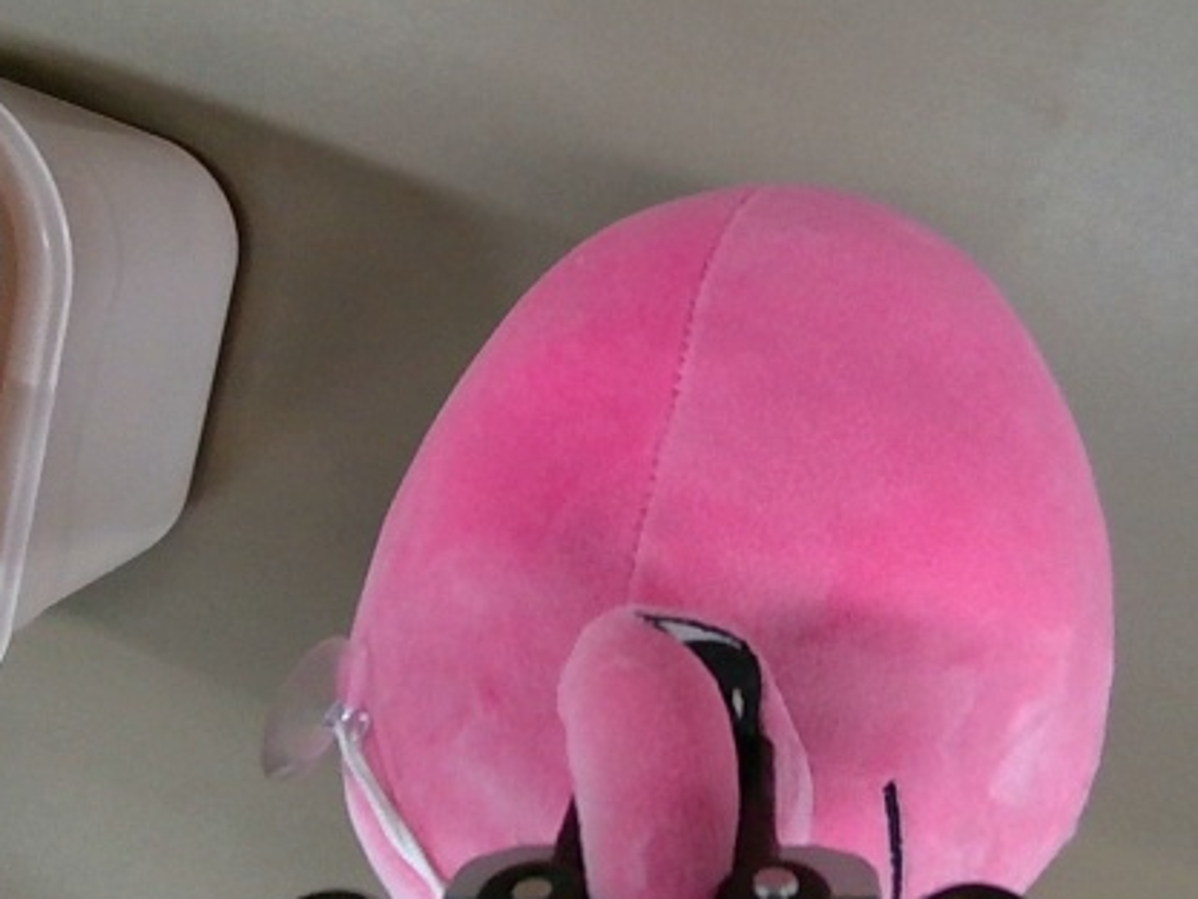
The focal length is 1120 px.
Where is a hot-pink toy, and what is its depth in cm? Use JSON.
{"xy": [768, 417], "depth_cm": 18.3}
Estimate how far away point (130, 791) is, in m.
0.556
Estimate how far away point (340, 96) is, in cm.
46.5
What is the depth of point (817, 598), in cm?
17.2
